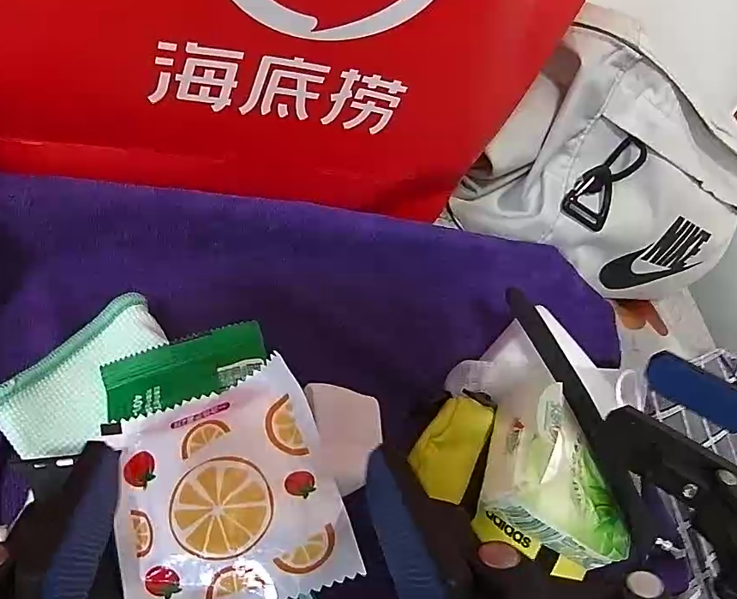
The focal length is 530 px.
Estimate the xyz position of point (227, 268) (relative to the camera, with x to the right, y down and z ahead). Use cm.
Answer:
(-6.0, -1.3, 22.0)

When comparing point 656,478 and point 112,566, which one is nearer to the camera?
point 112,566

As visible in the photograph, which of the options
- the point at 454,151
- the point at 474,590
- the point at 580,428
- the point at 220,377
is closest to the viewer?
the point at 474,590

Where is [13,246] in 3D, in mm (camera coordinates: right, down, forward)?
(-134, -22, 167)

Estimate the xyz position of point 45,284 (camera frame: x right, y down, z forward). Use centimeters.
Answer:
(-12.5, -0.7, 17.8)

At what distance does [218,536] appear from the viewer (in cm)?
12.0

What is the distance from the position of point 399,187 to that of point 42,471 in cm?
19.2

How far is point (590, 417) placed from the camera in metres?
0.208

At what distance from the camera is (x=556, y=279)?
0.299m

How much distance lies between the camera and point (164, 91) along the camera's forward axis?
0.165 metres

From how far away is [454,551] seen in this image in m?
0.083

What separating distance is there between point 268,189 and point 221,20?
84 millimetres

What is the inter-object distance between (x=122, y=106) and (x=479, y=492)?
7.72 inches

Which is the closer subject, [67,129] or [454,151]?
[67,129]

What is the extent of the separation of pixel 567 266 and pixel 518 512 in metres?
0.176

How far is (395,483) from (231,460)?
0.050 metres

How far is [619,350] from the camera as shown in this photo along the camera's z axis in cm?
28.2

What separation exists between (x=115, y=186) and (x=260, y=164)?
0.195 feet

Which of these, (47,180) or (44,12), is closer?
(44,12)

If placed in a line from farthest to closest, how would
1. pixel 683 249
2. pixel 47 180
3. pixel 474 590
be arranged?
pixel 683 249 > pixel 47 180 > pixel 474 590

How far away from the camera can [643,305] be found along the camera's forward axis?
1.392 ft

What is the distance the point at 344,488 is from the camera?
0.489ft

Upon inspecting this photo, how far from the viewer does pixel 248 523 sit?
4.78 inches
